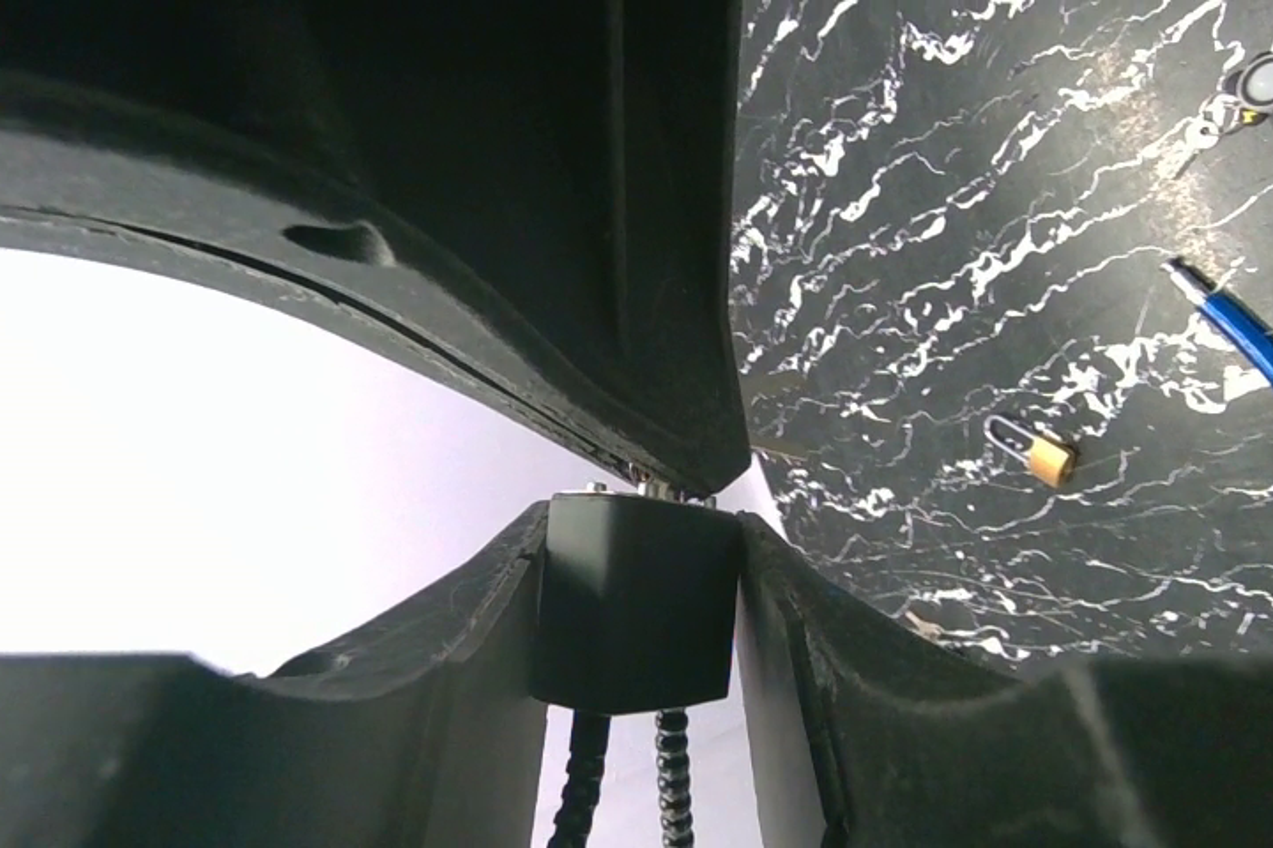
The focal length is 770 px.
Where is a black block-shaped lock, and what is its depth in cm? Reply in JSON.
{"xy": [632, 608], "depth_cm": 11.2}
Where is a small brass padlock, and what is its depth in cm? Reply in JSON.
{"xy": [1033, 454], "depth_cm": 55.1}
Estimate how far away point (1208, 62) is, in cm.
40.2
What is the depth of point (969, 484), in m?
0.623
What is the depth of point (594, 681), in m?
0.110
